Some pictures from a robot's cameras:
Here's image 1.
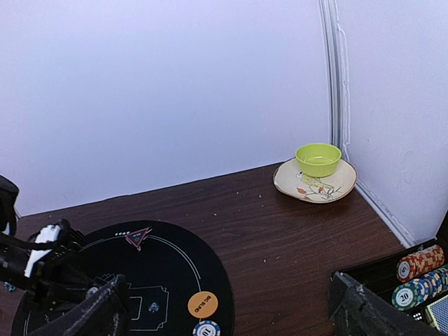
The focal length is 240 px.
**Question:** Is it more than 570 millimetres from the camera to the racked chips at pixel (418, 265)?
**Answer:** No

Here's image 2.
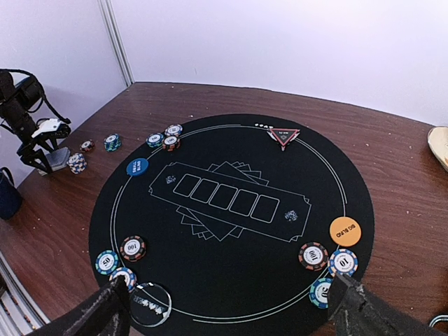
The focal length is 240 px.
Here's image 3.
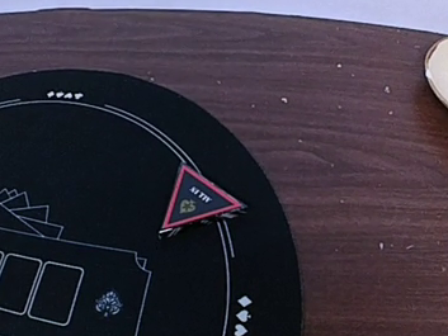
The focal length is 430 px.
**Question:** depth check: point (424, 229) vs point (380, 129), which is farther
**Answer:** Point (380, 129)

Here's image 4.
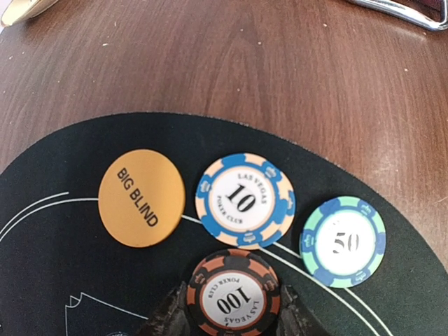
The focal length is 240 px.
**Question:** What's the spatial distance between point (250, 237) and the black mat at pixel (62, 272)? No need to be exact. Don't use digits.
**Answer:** One hundred sixteen millimetres

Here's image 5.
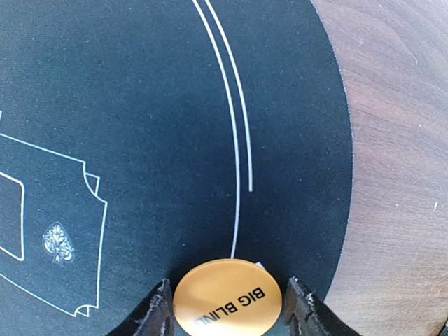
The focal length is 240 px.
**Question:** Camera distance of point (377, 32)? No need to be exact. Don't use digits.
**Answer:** Ninety-five millimetres

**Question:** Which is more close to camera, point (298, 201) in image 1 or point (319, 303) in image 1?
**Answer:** Point (319, 303) in image 1

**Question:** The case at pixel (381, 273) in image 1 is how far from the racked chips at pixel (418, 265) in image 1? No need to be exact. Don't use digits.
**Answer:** Sixty-one millimetres

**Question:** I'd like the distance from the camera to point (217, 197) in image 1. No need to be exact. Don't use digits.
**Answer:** Five hundred seventy-six millimetres

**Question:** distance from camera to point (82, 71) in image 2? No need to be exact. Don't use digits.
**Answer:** Six hundred forty-nine millimetres

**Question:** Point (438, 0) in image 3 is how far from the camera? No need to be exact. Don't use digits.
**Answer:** Four hundred seventy-two millimetres

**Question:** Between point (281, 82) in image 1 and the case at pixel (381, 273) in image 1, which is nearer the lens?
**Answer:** The case at pixel (381, 273) in image 1

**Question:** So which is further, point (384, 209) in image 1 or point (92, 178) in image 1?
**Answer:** Point (92, 178) in image 1

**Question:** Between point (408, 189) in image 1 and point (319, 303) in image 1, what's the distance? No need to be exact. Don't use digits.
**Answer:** Two hundred ninety-three millimetres

